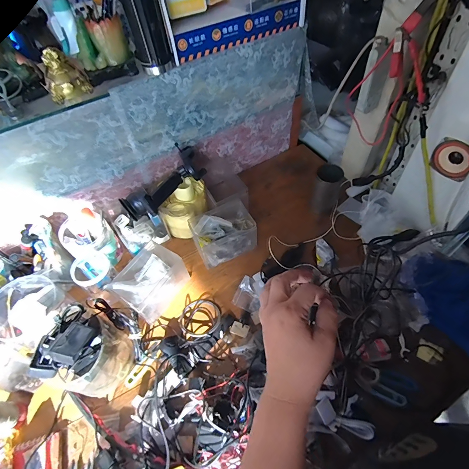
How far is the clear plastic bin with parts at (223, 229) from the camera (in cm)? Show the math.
Endpoints: (196, 247), (254, 220)
Actual size ~ 15.1 cm
Size in pixels = sqrt((254 - 196)**2 + (247 - 220)**2) = 64 px
Focal length ~ 290 px
Depth = focal length * actual size / size in pixels = 290 * 15.1 / 64 = 68.4 cm
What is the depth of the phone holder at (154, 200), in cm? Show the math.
Endpoints: (129, 217), (194, 153)
Actual size ~ 20.8 cm
Size in pixels = sqrt((194 - 129)**2 + (217 - 153)**2) = 91 px
Depth = focal length * actual size / size in pixels = 290 * 20.8 / 91 = 66.3 cm
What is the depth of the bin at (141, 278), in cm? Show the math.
Endpoints: (173, 251), (129, 306)
Actual size ~ 15.0 cm
Size in pixels = sqrt((173 - 129)**2 + (306 - 251)**2) = 70 px
Depth = focal length * actual size / size in pixels = 290 * 15.0 / 70 = 62.1 cm
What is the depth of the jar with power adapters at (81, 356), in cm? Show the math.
Endpoints: (31, 359), (134, 358)
Actual size ~ 18.1 cm
Size in pixels = sqrt((134 - 31)**2 + (359 - 358)**2) = 103 px
Depth = focal length * actual size / size in pixels = 290 * 18.1 / 103 = 51.0 cm
